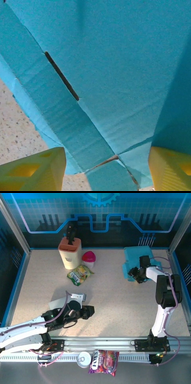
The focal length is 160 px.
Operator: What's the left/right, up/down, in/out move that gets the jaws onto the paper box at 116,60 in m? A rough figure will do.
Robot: right: 0.01, up: 0.05 and forward: 0.02
